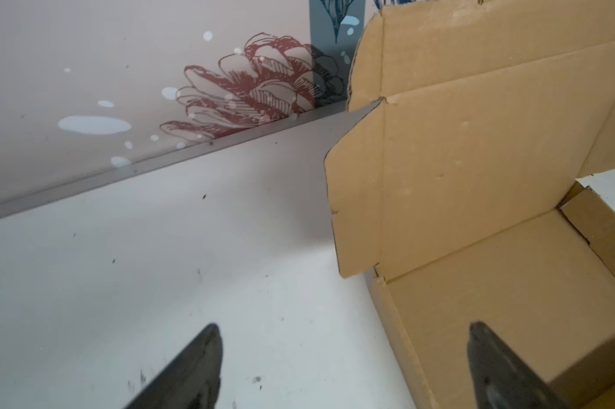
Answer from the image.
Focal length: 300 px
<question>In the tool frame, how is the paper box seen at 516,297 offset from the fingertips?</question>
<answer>It's 19.2 centimetres to the right, 17.6 centimetres down and 16.5 centimetres forward.</answer>
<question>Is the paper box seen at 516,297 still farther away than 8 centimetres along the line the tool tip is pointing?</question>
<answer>yep</answer>
